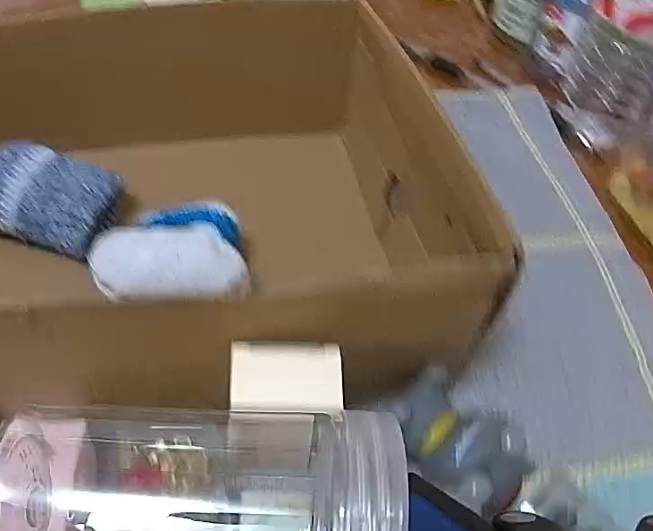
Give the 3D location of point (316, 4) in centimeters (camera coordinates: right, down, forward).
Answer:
(-0.1, -15.6, 37.9)

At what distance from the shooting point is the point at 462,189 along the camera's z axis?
0.951 ft

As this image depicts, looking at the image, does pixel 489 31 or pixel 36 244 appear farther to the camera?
pixel 489 31

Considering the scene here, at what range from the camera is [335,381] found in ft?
0.777

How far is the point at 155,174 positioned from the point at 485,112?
0.259 meters

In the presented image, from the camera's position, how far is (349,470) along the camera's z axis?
11.6 cm

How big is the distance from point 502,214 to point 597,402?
0.143 meters

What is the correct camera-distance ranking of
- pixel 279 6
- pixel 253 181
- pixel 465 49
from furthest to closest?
pixel 465 49
pixel 253 181
pixel 279 6

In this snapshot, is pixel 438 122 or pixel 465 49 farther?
pixel 465 49

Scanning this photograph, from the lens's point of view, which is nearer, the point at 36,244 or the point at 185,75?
the point at 36,244

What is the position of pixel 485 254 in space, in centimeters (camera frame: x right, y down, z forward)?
(6.7, -0.5, 27.3)

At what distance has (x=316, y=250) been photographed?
38.5 cm

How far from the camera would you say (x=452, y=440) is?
271 millimetres

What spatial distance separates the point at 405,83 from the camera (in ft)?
1.106

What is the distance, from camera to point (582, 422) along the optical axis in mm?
329

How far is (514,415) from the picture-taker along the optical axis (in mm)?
327

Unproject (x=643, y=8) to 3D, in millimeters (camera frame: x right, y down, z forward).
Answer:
(234, -183, 414)

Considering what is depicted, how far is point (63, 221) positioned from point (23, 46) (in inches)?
4.41

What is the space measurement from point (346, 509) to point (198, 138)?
1.170ft

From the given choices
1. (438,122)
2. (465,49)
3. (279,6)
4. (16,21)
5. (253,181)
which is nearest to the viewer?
(438,122)

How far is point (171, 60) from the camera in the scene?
0.384m

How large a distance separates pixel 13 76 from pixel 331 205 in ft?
0.692

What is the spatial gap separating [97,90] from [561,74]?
1.250 ft
